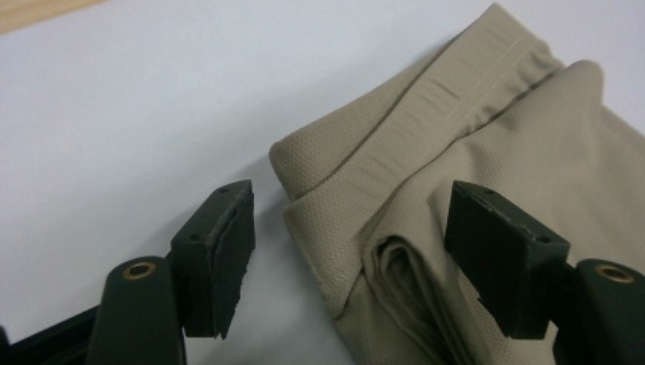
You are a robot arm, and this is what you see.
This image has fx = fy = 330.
What's the z-distance of the spot at pixel (236,35) from the camera? No need to be exact. Don't use digits.
sixteen centimetres

I need the depth offset of the spot at pixel (277,234) relative to the spot at pixel (359,339), please. No need to be exact. Don't use digits.
three centimetres

The spot at pixel (511,288) vs the spot at pixel (63,111): is the first one nearer the camera? Reply YES or NO.
YES

The spot at pixel (165,92) or the spot at pixel (213,341), which one's closer?
the spot at pixel (213,341)

How much distance lies between the spot at pixel (511,288) and the spot at pixel (63,111), point to point? No need to be exact. Don't use digits.
sixteen centimetres

